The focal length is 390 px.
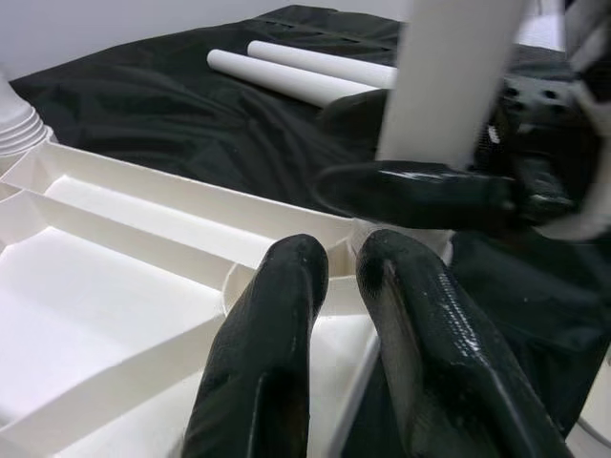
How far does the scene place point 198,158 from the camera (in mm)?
404

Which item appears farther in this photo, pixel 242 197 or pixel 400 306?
pixel 242 197

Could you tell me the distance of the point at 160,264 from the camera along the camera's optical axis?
0.254 metres

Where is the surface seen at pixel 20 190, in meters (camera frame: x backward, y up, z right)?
(-0.286, 0.028, -0.212)

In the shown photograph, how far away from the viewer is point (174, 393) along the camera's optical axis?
18.8 centimetres

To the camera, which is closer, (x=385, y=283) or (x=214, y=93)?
(x=385, y=283)

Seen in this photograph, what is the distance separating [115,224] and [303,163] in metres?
0.179

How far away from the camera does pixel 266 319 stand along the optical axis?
6.4 centimetres

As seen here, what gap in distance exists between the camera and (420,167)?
14.0 centimetres

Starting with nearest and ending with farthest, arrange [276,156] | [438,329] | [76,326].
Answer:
[438,329] → [76,326] → [276,156]

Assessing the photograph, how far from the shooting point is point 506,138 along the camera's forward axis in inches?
5.88

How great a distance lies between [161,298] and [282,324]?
0.194m

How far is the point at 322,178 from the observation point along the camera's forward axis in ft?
0.494

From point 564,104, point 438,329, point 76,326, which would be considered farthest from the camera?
point 76,326

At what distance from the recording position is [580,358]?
0.768 ft

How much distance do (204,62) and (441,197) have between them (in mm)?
533

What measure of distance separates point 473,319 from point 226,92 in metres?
0.500

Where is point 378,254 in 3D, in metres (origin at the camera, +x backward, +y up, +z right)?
(-0.083, -0.006, 0.015)

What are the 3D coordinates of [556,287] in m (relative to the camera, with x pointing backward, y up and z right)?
(-0.269, -0.042, 0.174)

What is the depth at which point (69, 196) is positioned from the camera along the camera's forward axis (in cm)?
31.6

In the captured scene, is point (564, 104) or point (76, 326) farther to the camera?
point (76, 326)

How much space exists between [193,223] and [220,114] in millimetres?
226
